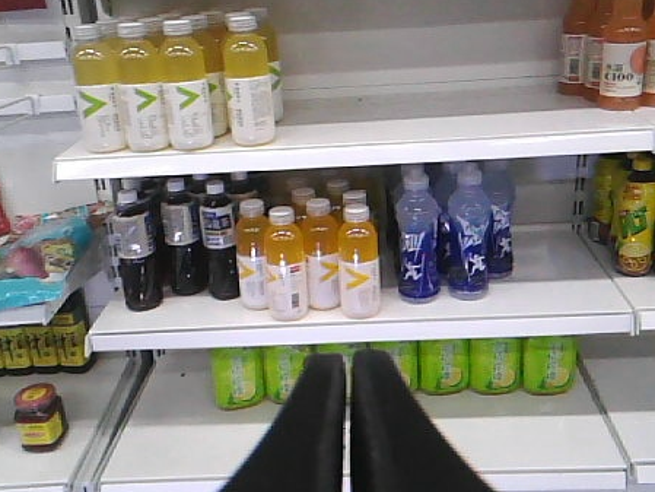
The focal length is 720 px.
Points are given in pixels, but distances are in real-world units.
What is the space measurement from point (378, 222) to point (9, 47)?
75.6 centimetres

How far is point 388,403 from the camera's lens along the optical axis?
0.320 ft

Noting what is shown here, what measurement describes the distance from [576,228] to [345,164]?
2.010 ft

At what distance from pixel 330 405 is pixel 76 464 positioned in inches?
53.20

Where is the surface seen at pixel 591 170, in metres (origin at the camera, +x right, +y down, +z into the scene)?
(0.509, -0.147, 1.384)

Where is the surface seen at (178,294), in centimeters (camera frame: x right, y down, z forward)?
(-27.0, 8.7, 131.4)

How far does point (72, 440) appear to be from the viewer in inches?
54.10

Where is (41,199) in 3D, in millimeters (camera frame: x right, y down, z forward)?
(-585, -96, 1491)

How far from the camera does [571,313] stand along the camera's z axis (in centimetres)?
117.6

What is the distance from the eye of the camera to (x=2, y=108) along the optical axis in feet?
4.58

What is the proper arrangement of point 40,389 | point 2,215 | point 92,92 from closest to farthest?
1. point 92,92
2. point 40,389
3. point 2,215

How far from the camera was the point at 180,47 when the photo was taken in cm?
103.1

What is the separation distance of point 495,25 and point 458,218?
38.6 cm

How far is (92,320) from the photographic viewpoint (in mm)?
1533

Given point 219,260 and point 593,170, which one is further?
point 593,170

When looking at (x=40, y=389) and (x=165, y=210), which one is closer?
(x=165, y=210)

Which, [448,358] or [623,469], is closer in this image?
[623,469]

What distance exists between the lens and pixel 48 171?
1467 mm

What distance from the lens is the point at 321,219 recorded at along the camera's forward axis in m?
1.17

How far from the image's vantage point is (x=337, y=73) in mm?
1350

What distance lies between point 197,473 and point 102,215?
537 millimetres

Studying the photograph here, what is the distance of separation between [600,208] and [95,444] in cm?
104.4

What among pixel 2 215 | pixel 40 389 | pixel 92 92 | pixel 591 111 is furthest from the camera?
pixel 2 215
